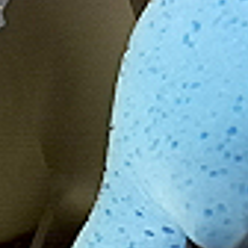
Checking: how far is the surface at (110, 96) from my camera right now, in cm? 21.3 cm
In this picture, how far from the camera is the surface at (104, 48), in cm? 21.6 cm
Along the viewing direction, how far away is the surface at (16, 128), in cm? 30.4 cm
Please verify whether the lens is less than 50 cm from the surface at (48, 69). yep
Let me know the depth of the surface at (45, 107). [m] 0.243 m
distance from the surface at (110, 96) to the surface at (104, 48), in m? 0.039 m
